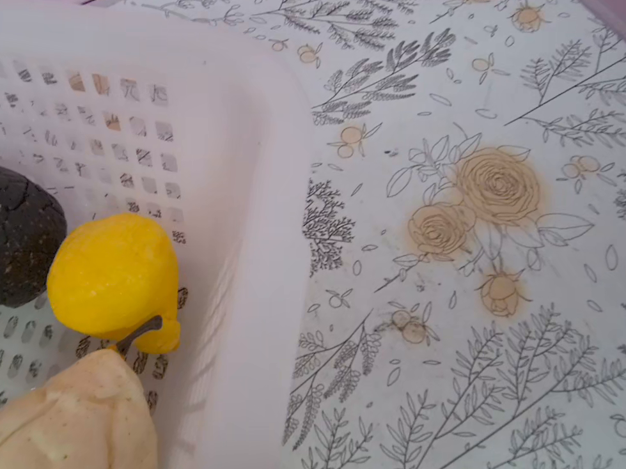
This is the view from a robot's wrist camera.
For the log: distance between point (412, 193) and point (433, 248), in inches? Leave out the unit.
1.2
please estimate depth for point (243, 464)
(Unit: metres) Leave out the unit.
0.082
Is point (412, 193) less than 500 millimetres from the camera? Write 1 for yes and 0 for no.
1
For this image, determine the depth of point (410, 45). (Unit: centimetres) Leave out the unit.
28.8
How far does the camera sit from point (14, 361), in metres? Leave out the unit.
0.172
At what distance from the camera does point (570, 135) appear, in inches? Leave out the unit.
10.5
